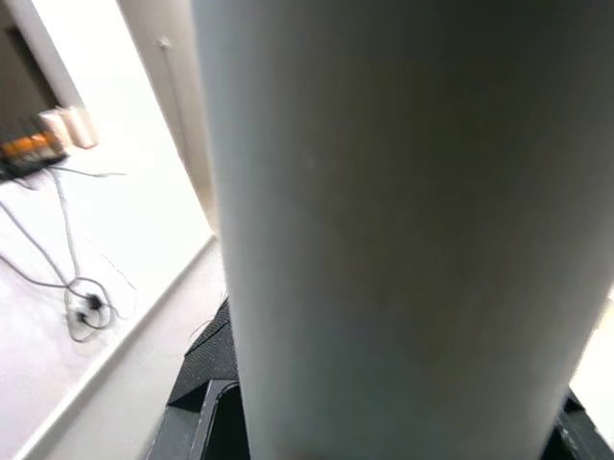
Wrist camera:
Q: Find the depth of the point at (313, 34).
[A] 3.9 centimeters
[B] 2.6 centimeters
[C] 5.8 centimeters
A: [A] 3.9 centimeters
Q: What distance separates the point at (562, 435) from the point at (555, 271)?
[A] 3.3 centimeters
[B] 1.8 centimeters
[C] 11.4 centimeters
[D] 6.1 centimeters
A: [A] 3.3 centimeters
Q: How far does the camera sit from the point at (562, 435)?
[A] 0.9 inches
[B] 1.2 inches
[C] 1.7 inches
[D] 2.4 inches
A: [D] 2.4 inches
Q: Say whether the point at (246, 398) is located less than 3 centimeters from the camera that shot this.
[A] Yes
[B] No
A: [B] No
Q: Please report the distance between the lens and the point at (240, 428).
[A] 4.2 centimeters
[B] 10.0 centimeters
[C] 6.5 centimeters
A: [C] 6.5 centimeters
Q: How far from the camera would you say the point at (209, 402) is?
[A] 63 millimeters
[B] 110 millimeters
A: [A] 63 millimeters
